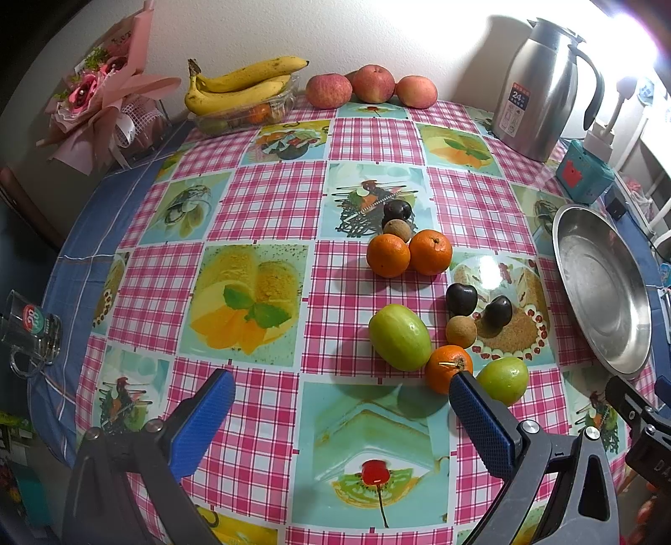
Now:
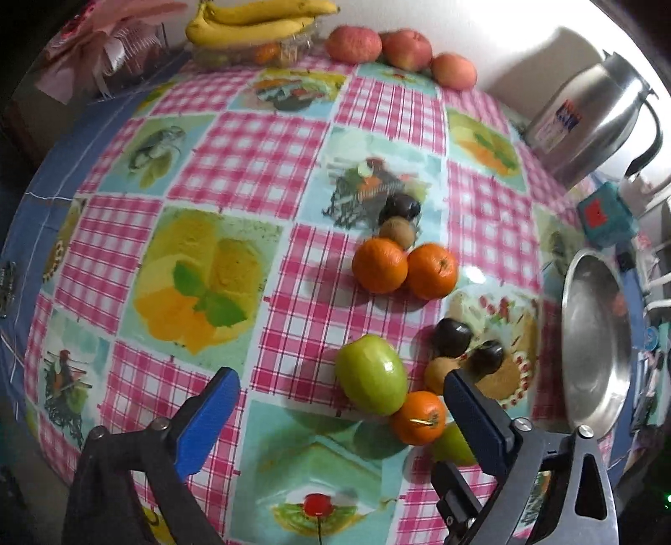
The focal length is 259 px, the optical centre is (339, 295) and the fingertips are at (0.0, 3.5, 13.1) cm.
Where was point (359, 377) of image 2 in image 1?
[389, 335]
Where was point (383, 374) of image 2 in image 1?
[409, 331]
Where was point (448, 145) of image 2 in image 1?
[425, 155]
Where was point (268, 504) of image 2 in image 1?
[328, 479]
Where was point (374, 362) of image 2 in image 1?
[399, 321]
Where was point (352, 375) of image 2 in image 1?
[383, 335]
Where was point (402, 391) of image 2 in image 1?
[429, 345]
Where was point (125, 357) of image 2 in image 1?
[185, 370]
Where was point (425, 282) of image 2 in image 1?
[426, 259]
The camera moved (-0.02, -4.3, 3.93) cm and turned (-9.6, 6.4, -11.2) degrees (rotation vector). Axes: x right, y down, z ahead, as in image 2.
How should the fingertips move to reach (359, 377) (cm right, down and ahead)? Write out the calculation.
In image 1: (389, 335)
Lens distortion: small
With the camera's turn undone = (389, 335) rotated by (9.6, -6.4, 11.2) degrees = (355, 297)
Disparity in y = 297 - 377 = -80 px
Pixels from centre = 297 - 295 = 2 px
Depth = (focal length * move down - pixels from centre * move ahead) / disparity = (259 * (-4.3) - 2 * 3.93) / (-80) = (-1113.7 - 7.86) / (-80) = -1121.56 / (-80) = 14.0 cm
Right of the camera: about 1.1 cm
Down from the camera: about 4.6 cm
From the fingertips = (right, down, depth) - fingertips = (1.1, 4.6, 14.0) - (0.0, 3.5, 13.1) = (1.1, 1.1, 0.9) cm
Would the fingertips close on that exact spot? maybe
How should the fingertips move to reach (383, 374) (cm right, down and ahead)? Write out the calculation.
In image 1: (409, 331)
Lens distortion: small
With the camera's turn undone = (409, 331) rotated by (9.6, -6.4, 11.2) degrees = (374, 297)
Disparity in y = 297 - 374 = -77 px
Pixels from centre = 297 - 295 = 2 px
Depth = (focal length * move down - pixels from centre * move ahead) / disparity = (259 * (-4.3) - 2 * 3.93) / (-77) = (-1113.7 - 7.86) / (-77) = -1121.56 / (-77) = 14.6 cm
Right of the camera: about 2.6 cm
Down from the camera: about 4.7 cm
From the fingertips = (right, down, depth) - fingertips = (2.6, 4.7, 14.6) - (0.0, 3.5, 13.1) = (2.6, 1.2, 1.5) cm
Would the fingertips close on that exact spot? maybe
